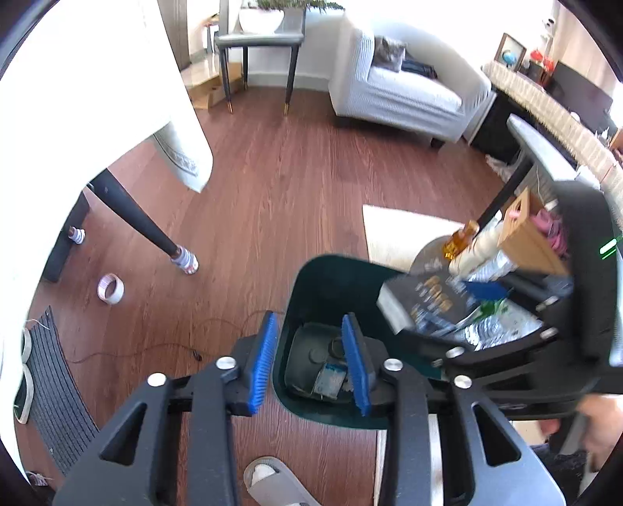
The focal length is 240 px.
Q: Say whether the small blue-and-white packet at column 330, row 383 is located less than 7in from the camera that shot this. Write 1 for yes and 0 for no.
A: 0
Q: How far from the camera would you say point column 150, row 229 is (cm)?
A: 39.8cm.
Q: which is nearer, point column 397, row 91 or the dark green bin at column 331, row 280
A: The dark green bin at column 331, row 280.
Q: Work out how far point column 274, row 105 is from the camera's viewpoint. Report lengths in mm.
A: 1126mm.
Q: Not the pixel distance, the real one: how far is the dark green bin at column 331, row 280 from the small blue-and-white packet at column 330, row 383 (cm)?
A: 25.3cm.
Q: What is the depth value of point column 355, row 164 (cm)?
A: 90.6cm.
